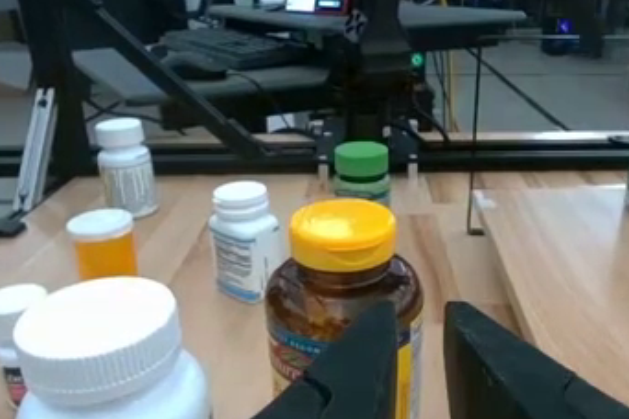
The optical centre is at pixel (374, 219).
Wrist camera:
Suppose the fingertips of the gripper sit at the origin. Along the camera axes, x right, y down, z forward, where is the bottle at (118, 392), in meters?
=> -0.089, 0.036, 0.078
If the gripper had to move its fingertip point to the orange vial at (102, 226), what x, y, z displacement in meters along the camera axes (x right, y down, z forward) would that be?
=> -0.202, -0.013, 0.318
